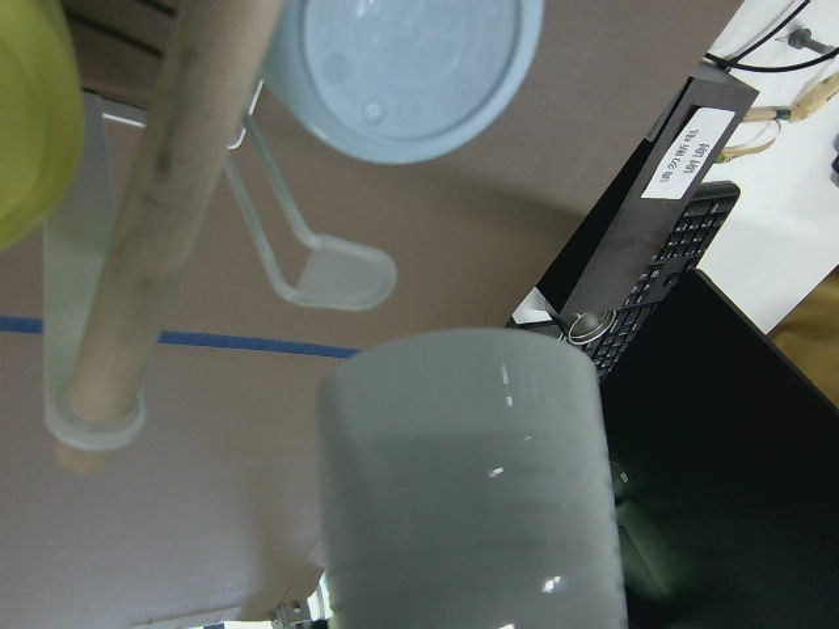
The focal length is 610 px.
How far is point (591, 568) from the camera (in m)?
0.121
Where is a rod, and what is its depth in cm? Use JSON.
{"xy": [159, 223], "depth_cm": 10.4}
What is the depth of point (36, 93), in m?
0.102
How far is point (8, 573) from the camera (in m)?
0.438
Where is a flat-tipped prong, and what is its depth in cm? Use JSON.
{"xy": [334, 278], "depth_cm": 15.0}
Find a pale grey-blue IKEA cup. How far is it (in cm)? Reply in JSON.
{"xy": [472, 486], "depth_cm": 11.7}
